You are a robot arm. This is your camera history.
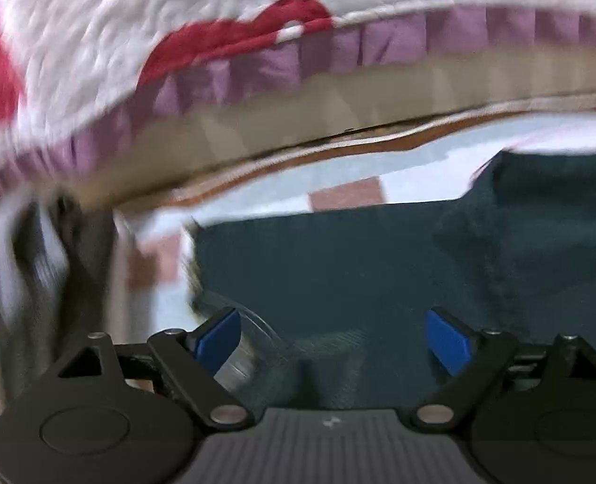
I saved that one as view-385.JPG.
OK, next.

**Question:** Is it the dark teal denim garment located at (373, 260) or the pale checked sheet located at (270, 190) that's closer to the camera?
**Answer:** The dark teal denim garment.

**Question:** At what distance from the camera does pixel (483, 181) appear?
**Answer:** 247 mm.

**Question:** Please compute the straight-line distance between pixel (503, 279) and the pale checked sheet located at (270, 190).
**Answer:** 219 mm.

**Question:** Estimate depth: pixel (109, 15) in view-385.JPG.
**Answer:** 243 mm.

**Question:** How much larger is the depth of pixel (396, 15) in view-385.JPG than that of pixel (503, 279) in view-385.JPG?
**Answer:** 53 mm.

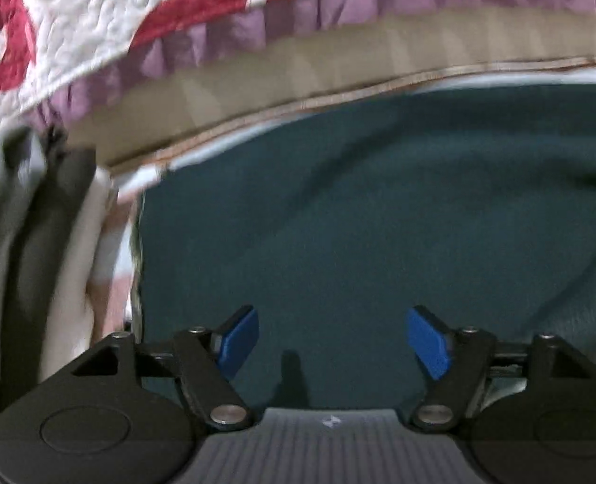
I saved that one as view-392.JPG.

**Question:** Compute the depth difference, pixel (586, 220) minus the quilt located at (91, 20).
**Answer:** -101 mm.

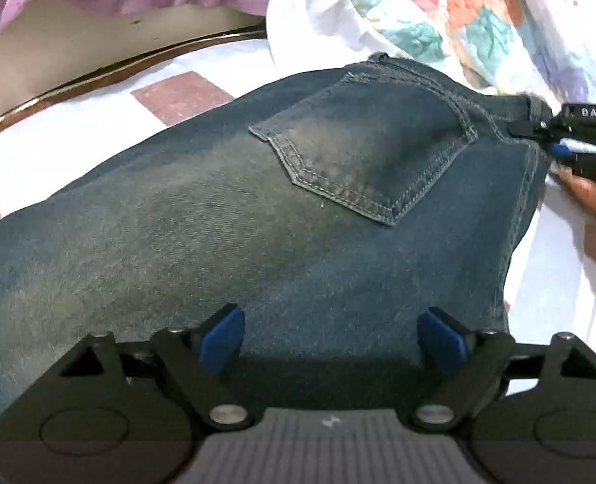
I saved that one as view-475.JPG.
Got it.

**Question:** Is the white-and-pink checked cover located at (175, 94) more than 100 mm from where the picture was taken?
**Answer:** Yes.

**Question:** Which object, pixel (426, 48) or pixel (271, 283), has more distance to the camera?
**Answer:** Pixel (426, 48).

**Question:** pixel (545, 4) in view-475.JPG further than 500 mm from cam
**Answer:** No.

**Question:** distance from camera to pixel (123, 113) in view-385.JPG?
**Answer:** 311 mm.

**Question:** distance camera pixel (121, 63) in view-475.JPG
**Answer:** 241 mm.

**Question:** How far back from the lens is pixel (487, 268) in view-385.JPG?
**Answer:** 218 mm.

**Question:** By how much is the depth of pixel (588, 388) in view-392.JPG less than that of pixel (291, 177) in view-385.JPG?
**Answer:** 277 mm.

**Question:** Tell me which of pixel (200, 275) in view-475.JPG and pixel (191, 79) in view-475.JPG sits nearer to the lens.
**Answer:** Pixel (200, 275) in view-475.JPG.

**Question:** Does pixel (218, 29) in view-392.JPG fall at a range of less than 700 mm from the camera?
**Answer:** Yes.

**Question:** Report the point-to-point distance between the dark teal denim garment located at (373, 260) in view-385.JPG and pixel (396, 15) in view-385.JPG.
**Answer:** 222 mm.

